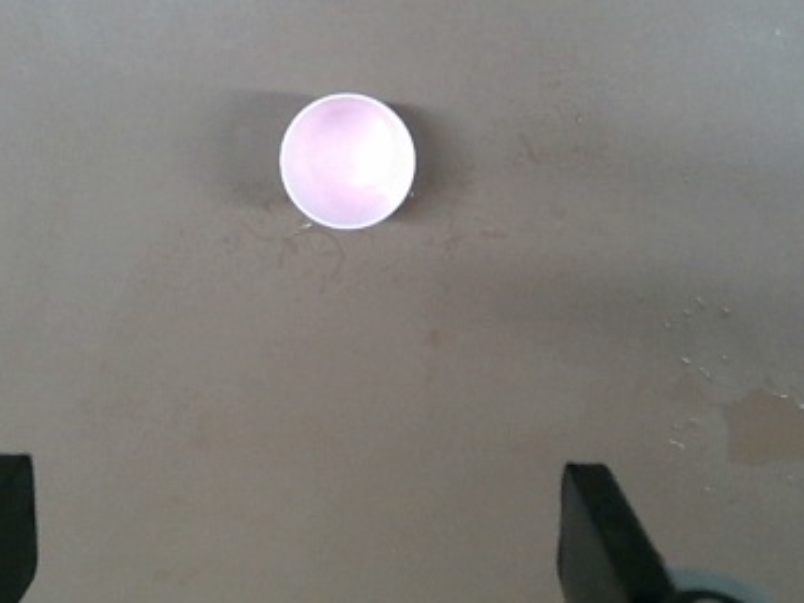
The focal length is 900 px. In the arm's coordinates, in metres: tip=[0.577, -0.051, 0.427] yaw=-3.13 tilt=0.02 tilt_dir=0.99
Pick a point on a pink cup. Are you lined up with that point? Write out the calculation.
Pink cup: pixel (345, 158)
Where the gripper would land: (348, 206)
Error right in the image ~ -0.002 m
Error up in the image ~ 0.028 m
Image right, in the arm's axes = (cos(yaw), sin(yaw)) = (cos(-3.13), sin(-3.13)) = (-1.000, -0.012)
Image up, in the arm's axes = (-sin(yaw), cos(yaw)) = (0.012, -1.000)
Move = error right * image right + error up * image up = -0.002 * (-1.000, -0.012) + 0.028 * (0.012, -1.000) = (0.002, -0.028) m
Goal = tip + move = (0.577, -0.051) + (0.002, -0.028) = (0.579, -0.079) m
Length of the move = sqrt(0.002**2 + (-0.028)**2) = 0.028 m
Lined up (within 0.02 m)? 0.028 >= 0.02, so no
